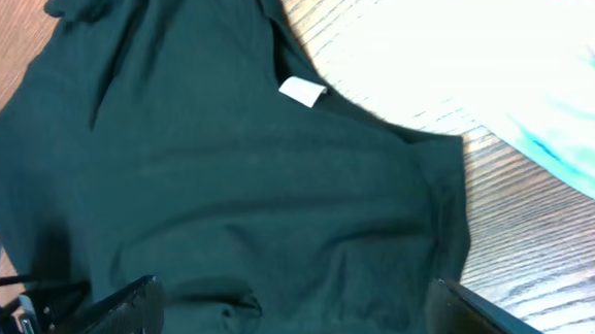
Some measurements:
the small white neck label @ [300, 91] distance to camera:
10 inches.
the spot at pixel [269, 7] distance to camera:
10 inches.
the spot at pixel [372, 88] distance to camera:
10 inches.
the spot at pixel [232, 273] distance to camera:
12 inches.
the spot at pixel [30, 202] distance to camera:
18 inches.
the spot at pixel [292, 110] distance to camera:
11 inches.
